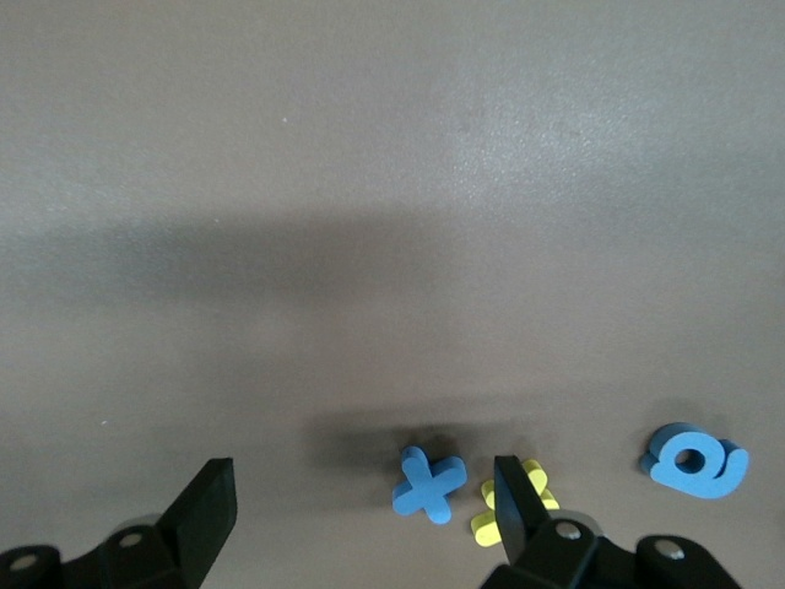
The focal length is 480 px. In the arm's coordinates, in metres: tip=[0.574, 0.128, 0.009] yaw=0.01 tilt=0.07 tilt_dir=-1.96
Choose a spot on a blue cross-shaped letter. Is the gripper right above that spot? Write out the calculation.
Blue cross-shaped letter: pixel (429, 485)
Going straight down, the gripper lands at: (367, 448)
Gap right in the picture ≈ 0.023 m
Gap up in the picture ≈ -0.011 m
Picture right, in the arm's axes = (cos(yaw), sin(yaw)) = (cos(0.01), sin(0.01)) = (1.000, 0.010)
Picture up, in the arm's axes = (-sin(yaw), cos(yaw)) = (-0.010, 1.000)
Move = gap right × picture right + gap up × picture up = 0.023 × (1.000, 0.010) + (-0.011) × (-0.010, 1.000) = (0.023, -0.011) m
Goal = tip + move = (0.574, 0.128) + (0.023, -0.011) = (0.597, 0.117) m
Length of the move = √(0.023² + (-0.011)²) = 0.025 m
Lined up (within 0.02 m)? 0.025 ≥ 0.02, so no
